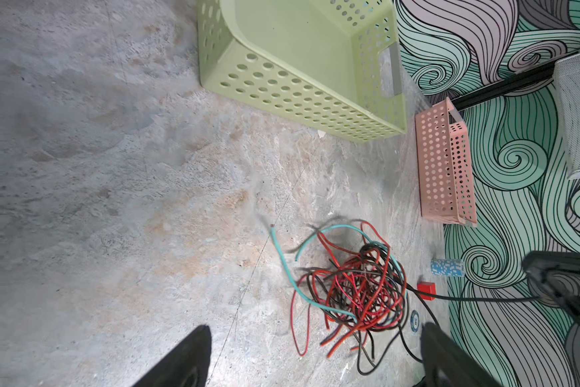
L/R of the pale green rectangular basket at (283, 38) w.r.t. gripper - Left.
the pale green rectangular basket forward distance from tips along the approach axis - 290 millimetres.
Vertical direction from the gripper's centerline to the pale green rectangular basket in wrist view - Up.
